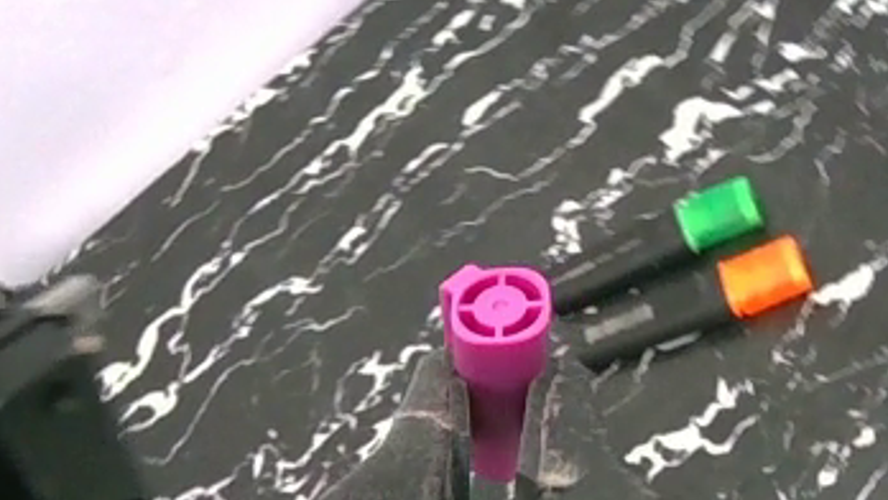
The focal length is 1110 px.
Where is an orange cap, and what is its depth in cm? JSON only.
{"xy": [766, 279], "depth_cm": 47.4}
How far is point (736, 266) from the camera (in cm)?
48.4
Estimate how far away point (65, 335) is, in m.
0.219
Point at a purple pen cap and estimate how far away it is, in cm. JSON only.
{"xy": [496, 302], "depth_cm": 13.1}
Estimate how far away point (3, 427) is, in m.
0.207
